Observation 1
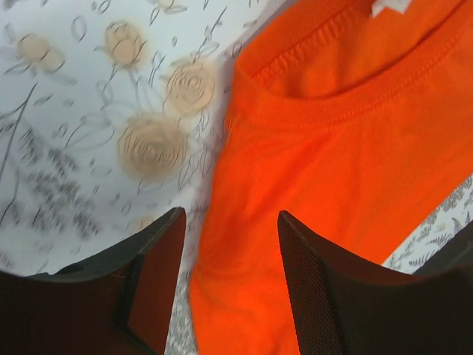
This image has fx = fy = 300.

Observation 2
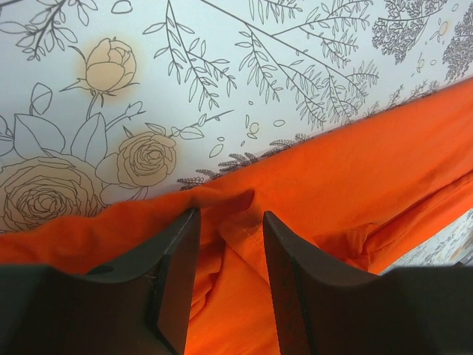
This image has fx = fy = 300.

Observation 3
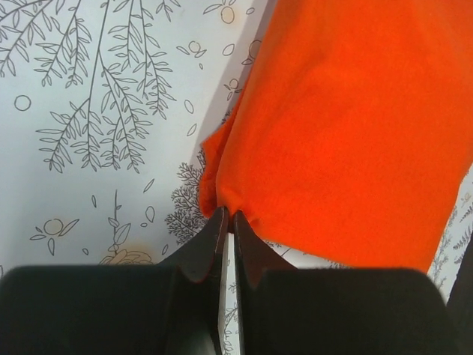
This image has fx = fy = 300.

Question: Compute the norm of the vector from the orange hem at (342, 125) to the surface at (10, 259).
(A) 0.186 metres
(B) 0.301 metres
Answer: (A)

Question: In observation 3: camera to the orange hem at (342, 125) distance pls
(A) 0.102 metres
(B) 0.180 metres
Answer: (B)

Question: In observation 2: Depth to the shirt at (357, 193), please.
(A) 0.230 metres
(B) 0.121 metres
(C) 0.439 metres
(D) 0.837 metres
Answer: (A)

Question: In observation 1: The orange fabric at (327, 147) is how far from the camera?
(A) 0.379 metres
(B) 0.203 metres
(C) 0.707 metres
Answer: (B)

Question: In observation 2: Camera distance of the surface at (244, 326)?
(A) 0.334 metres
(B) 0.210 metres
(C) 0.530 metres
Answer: (B)

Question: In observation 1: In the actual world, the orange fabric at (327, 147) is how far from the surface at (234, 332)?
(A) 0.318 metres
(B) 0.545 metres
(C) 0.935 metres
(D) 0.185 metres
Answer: (D)

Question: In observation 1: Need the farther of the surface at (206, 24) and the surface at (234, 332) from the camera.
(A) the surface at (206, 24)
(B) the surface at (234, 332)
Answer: (B)

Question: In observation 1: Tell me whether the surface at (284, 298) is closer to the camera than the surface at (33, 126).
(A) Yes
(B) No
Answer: (B)

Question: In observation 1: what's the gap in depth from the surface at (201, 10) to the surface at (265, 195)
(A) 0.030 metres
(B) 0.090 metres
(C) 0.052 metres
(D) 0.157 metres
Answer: (C)

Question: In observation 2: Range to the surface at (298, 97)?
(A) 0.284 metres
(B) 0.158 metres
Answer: (B)

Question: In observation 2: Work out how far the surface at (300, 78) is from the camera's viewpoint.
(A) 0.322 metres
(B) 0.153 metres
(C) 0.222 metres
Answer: (B)

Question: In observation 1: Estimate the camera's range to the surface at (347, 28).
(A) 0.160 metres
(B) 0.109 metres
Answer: (A)

